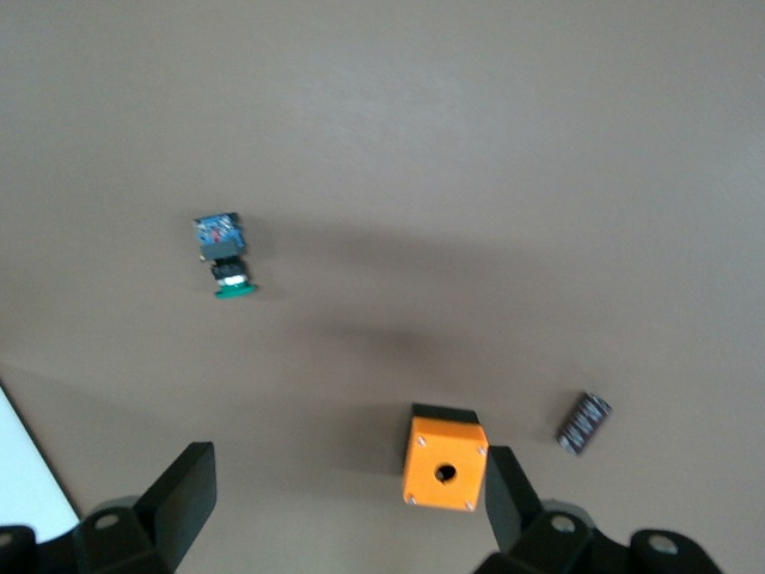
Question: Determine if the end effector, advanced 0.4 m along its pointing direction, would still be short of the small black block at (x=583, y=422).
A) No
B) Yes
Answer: A

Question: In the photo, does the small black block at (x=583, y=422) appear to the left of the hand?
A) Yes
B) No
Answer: B

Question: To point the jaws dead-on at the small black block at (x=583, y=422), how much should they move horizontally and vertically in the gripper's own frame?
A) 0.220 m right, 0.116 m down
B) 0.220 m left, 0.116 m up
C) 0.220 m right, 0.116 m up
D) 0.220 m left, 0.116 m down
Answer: A

